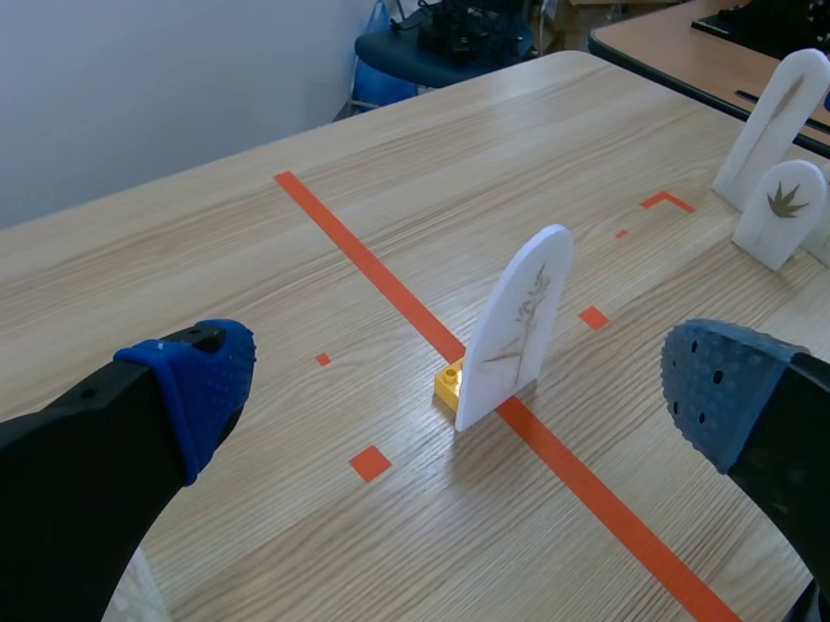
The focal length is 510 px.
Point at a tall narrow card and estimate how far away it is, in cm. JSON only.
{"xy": [778, 122], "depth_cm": 46.4}
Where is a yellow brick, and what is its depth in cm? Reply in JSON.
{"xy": [449, 382], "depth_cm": 34.6}
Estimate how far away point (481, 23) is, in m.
1.610
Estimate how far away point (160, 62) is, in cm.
116.8
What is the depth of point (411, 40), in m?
1.567
